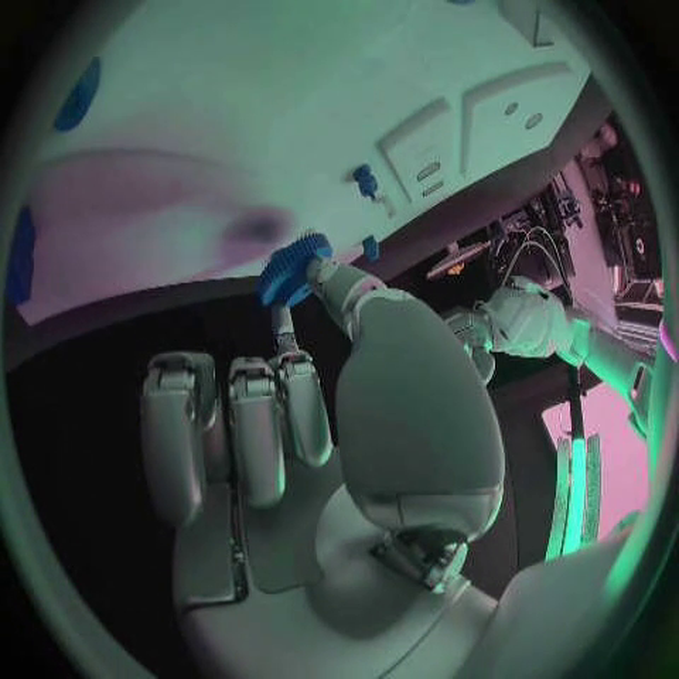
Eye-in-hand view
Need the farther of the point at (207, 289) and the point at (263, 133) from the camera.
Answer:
point at (207, 289)
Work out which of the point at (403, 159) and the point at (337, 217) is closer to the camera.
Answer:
point at (403, 159)
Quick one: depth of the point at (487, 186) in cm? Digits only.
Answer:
19.6
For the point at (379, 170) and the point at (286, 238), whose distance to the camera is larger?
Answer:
point at (286, 238)
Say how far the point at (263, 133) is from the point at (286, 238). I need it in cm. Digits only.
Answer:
10.0
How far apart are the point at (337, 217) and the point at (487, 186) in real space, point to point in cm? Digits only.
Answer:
24.7
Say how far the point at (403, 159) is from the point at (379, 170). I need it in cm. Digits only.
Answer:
2.1
